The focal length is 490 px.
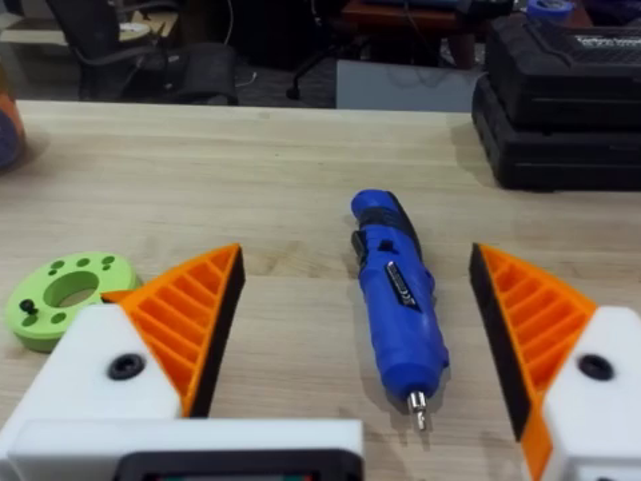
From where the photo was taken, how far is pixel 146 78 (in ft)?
5.882

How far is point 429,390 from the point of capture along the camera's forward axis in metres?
0.290

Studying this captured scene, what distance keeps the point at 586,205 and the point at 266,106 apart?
228.3 cm

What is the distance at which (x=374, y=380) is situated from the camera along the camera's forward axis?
329 millimetres

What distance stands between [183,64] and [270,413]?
68.90 inches

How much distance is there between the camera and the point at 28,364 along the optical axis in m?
0.353

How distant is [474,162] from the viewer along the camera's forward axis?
53.3 cm

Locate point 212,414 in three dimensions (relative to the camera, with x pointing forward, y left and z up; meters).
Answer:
(0.315, 0.067, -0.110)

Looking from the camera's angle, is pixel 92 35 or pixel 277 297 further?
pixel 92 35

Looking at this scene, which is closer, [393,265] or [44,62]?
[393,265]

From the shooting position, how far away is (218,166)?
1.780ft

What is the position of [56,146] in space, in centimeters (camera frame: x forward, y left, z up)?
(58.7, 30.4, 10.9)

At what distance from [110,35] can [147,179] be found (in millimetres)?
1541

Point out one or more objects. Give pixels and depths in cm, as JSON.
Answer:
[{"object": "blue screwdriver", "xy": [398, 301], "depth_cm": 32.3}, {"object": "lime-green disc", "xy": [63, 294], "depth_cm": 39.4}]

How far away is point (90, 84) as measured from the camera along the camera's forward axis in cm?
170.3

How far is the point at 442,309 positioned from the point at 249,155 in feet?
0.970

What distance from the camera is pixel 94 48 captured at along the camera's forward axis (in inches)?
65.07

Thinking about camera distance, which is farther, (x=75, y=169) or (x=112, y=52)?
(x=112, y=52)
